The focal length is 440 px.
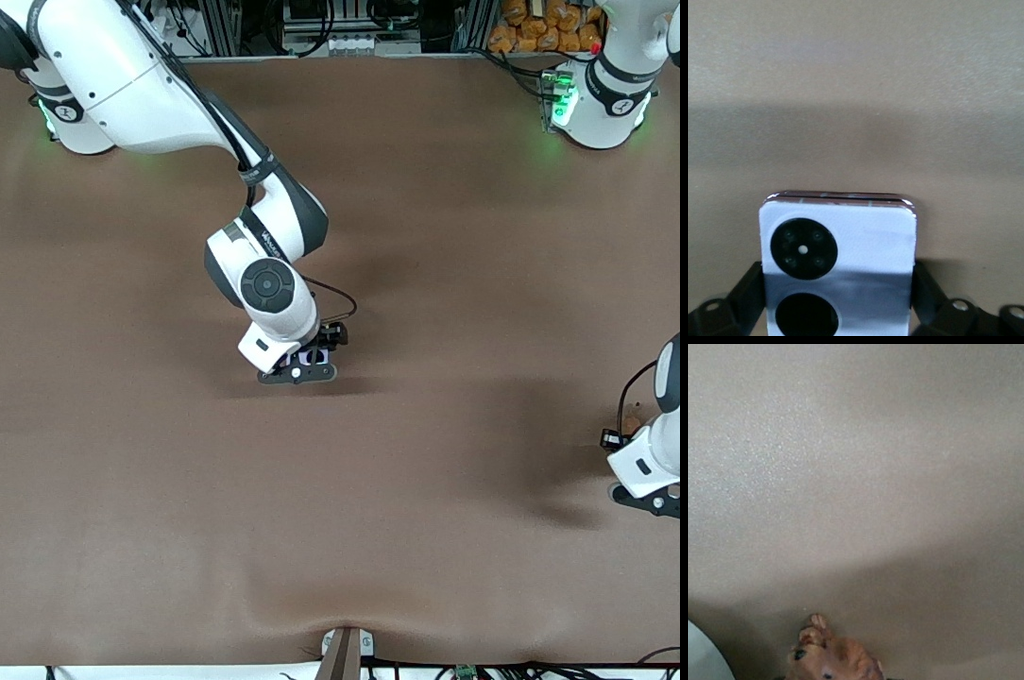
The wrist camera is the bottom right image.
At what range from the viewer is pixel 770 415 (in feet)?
0.579

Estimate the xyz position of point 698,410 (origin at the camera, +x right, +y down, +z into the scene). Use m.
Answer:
(-0.062, -0.040, 0.179)

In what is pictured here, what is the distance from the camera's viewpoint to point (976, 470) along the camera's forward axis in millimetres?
171

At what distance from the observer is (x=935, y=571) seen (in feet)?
0.594

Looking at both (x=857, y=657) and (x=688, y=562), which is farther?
(x=688, y=562)

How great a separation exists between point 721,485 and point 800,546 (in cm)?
4.1

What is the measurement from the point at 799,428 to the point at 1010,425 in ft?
0.263

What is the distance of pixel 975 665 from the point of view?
187 millimetres

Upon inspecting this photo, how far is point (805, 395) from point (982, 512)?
0.082m

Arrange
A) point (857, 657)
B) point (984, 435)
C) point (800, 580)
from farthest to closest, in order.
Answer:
point (800, 580), point (984, 435), point (857, 657)

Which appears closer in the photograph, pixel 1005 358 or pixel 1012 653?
pixel 1005 358

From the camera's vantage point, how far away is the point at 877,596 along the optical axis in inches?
7.34

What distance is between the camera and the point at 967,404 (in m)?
0.167

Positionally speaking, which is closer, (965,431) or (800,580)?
(965,431)

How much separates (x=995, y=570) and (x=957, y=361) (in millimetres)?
82

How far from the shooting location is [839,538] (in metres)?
0.183

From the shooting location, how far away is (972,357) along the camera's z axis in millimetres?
164

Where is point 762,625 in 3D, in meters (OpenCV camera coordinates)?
(-0.042, 0.051, 0.195)

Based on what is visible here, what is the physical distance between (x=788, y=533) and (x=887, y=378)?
73mm

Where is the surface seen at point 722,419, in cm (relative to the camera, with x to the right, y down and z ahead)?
(-5.3, -3.6, 17.9)

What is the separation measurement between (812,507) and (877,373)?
2.26 inches

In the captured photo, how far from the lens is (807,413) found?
0.175 meters

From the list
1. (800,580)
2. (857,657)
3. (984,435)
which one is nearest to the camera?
(857,657)
